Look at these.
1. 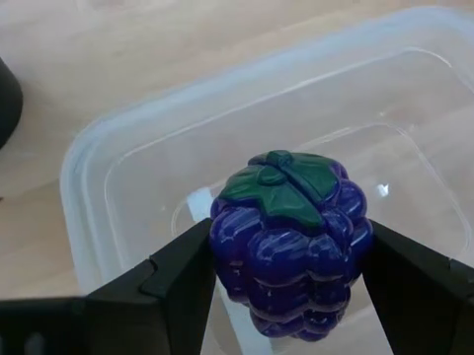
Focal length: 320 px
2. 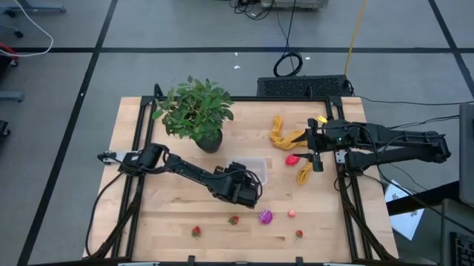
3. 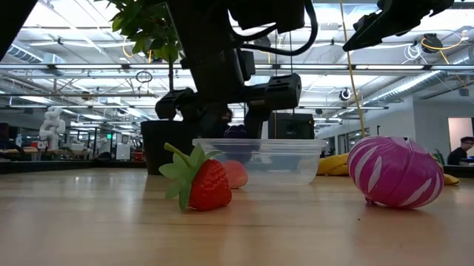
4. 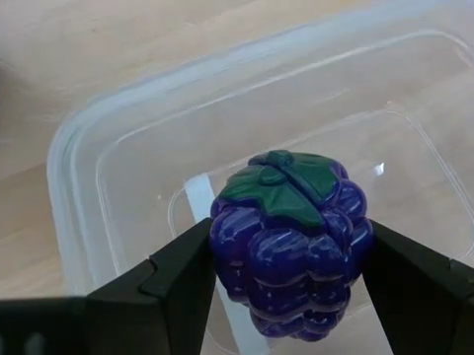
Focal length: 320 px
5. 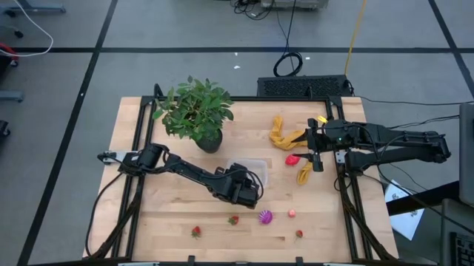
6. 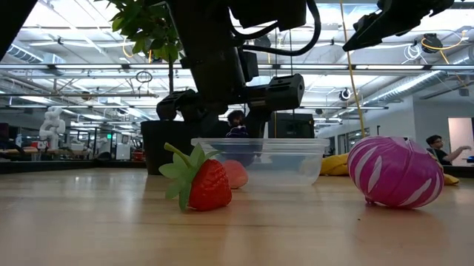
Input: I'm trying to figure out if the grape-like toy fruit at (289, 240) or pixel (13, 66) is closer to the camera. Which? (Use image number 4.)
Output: grape-like toy fruit at (289, 240)
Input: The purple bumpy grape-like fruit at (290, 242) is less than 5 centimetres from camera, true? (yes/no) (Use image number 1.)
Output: no
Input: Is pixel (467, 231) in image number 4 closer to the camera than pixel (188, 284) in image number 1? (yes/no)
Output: no
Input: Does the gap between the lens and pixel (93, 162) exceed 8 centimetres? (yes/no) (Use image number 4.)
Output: yes
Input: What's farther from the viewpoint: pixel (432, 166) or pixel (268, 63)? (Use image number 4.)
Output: pixel (268, 63)
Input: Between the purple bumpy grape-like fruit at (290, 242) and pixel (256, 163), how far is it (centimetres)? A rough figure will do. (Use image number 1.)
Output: 3
